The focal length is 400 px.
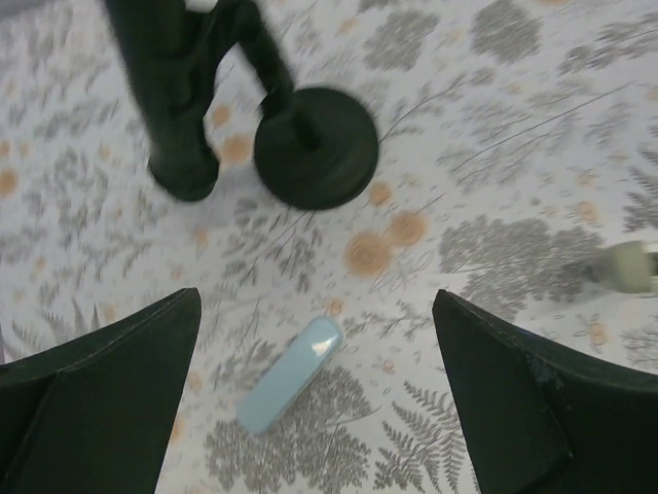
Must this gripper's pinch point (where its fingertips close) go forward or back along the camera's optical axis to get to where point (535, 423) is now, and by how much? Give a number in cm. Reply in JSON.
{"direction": "back", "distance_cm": 6.9}

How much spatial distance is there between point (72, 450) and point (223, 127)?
0.35 meters

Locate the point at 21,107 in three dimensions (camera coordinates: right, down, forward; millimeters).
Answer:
(-327, -156, 434)

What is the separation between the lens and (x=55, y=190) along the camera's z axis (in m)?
0.41

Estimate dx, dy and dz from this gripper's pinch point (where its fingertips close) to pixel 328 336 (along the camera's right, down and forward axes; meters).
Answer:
(0.007, 0.047, 0.159)

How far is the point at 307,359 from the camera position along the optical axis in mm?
304

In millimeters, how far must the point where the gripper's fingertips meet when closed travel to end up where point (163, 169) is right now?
171

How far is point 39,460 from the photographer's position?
6.6cm

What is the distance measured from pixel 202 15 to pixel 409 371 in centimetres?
28.3

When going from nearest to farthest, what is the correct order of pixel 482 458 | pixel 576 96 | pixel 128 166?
pixel 482 458 < pixel 576 96 < pixel 128 166

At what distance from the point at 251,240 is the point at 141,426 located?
27.2 cm

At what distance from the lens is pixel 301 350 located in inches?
12.07

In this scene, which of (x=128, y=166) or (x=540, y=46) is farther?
(x=128, y=166)

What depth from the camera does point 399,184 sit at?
350mm

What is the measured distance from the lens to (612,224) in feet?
1.04

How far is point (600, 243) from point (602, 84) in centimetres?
13.2

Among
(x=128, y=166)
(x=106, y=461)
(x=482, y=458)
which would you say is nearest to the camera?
(x=106, y=461)

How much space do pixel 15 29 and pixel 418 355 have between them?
55.2 cm

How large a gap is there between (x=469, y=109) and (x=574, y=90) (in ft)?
0.28

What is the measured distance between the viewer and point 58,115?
0.42 m

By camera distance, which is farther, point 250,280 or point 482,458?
point 250,280

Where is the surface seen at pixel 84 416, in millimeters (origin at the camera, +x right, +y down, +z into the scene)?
(-46, 32, 77)

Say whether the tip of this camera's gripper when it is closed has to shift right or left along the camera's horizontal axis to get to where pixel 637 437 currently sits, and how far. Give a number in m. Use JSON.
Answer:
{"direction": "right", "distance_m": 0.045}

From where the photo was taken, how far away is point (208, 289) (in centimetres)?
37.0

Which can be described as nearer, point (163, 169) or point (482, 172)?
point (163, 169)

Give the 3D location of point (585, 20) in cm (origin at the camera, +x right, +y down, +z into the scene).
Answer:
(22.5, -19.5, 33.8)

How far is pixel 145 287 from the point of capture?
15.03 inches
